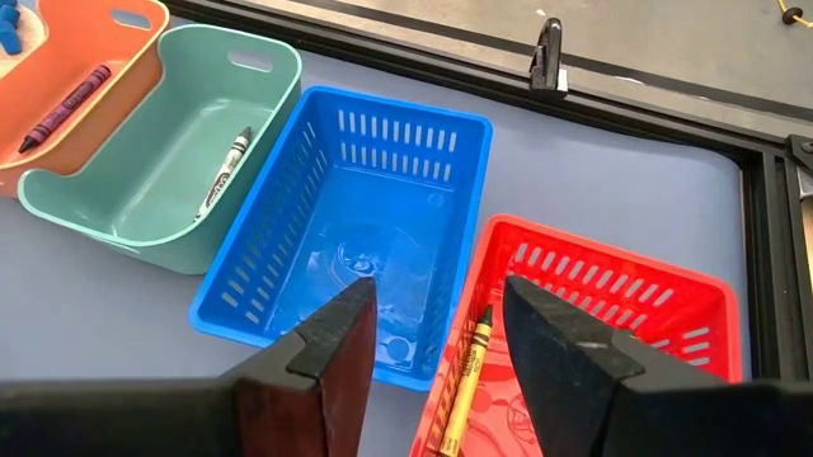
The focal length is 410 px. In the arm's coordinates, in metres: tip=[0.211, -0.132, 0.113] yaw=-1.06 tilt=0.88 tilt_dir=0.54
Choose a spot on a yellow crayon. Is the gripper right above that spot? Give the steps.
Yellow crayon: pixel (459, 418)
Where the gripper would land: (437, 356)
Gap right in the image ≈ 0.013 m
Gap up in the image ≈ -0.019 m
Image right, in the arm's axes = (cos(yaw), sin(yaw)) = (cos(-1.06), sin(-1.06)) = (0.489, -0.872)
Image up, in the arm's axes = (-sin(yaw), cos(yaw)) = (0.872, 0.489)
Move = gap right · image right + gap up · image up = 0.013 · (0.489, -0.872) + (-0.019) · (0.872, 0.489) = (-0.010, -0.021) m
New position = tip + move = (0.211, -0.132) + (-0.010, -0.021) = (0.201, -0.153) m
Length of the move = √((-0.010)² + (-0.021)²) = 0.023 m
Lined up (within 0.02 m)? 0.023 ≥ 0.02, so no
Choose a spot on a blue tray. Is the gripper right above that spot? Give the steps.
Blue tray: pixel (360, 208)
Where the gripper would land: (437, 356)
Gap right in the image ≈ -0.044 m
Gap up in the image ≈ 0.106 m
Image right, in the arm's axes = (cos(yaw), sin(yaw)) = (cos(-1.06), sin(-1.06)) = (0.489, -0.872)
Image up, in the arm's axes = (-sin(yaw), cos(yaw)) = (0.872, 0.489)
Move = gap right · image right + gap up · image up = -0.044 · (0.489, -0.872) + 0.106 · (0.872, 0.489) = (0.071, 0.090) m
New position = tip + move = (0.211, -0.132) + (0.071, 0.090) = (0.282, -0.042) m
Length of the move = √(0.071² + 0.090²) = 0.115 m
Lined up (within 0.02 m)? 0.115 ≥ 0.02, so no
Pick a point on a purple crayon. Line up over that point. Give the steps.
Purple crayon: pixel (46, 125)
Where the gripper would land: (437, 356)
Gap right in the image ≈ -0.263 m
Gap up in the image ≈ 0.163 m
Image right, in the arm's axes = (cos(yaw), sin(yaw)) = (cos(-1.06), sin(-1.06)) = (0.489, -0.872)
Image up, in the arm's axes = (-sin(yaw), cos(yaw)) = (0.872, 0.489)
Move = gap right · image right + gap up · image up = -0.263 · (0.489, -0.872) + 0.163 · (0.872, 0.489) = (0.014, 0.309) m
New position = tip + move = (0.211, -0.132) + (0.014, 0.309) = (0.225, 0.177) m
Length of the move = √(0.014² + 0.309²) = 0.309 m
Lined up before the move (within 0.02 m)? 0.309 ≥ 0.02, so no
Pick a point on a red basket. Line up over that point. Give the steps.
Red basket: pixel (658, 300)
Where the gripper would land: (437, 356)
Gap right in the image ≈ 0.111 m
Gap up in the image ≈ 0.032 m
Image right, in the arm's axes = (cos(yaw), sin(yaw)) = (cos(-1.06), sin(-1.06)) = (0.489, -0.872)
Image up, in the arm's axes = (-sin(yaw), cos(yaw)) = (0.872, 0.489)
Move = gap right · image right + gap up · image up = 0.111 · (0.489, -0.872) + 0.032 · (0.872, 0.489) = (0.082, -0.081) m
New position = tip + move = (0.211, -0.132) + (0.082, -0.081) = (0.293, -0.213) m
Length of the move = √(0.082² + (-0.081)²) = 0.115 m
Lined up before the move (within 0.02 m)? 0.115 ≥ 0.02, so no
